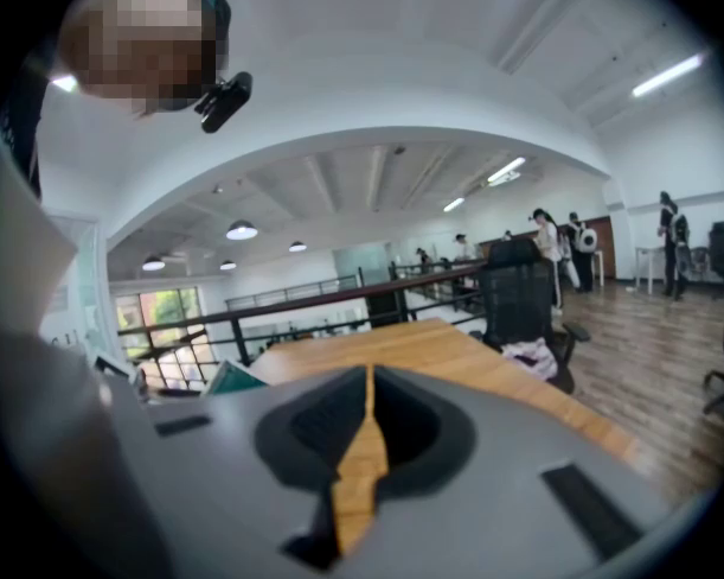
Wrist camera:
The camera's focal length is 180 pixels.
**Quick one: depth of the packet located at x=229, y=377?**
0.2 m.

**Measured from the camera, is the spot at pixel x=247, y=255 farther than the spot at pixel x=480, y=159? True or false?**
True.

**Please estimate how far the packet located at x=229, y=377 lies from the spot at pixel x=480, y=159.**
5.4 m.

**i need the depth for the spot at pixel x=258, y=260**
6.6 m.

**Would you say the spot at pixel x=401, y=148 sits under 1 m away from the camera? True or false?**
False.

